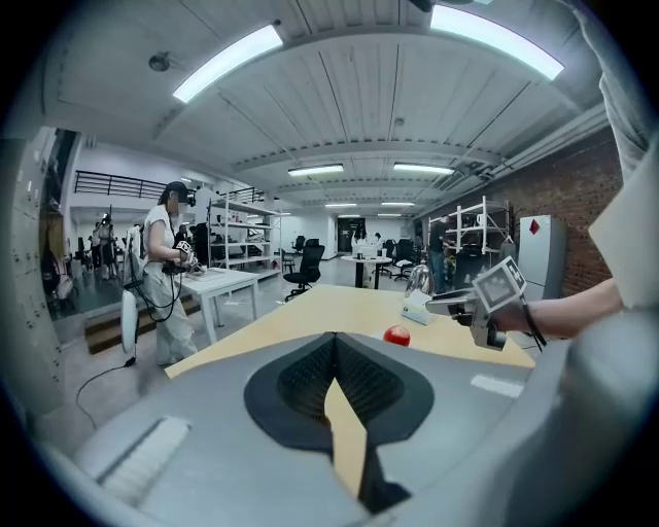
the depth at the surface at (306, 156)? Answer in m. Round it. 2.6 meters
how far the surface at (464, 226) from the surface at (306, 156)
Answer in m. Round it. 3.9 meters
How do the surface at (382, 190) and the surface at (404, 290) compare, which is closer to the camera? The surface at (404, 290)
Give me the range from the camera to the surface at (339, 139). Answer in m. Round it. 2.3 meters
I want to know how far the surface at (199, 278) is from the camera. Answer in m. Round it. 1.1 meters
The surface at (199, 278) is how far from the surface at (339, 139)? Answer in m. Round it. 2.9 meters
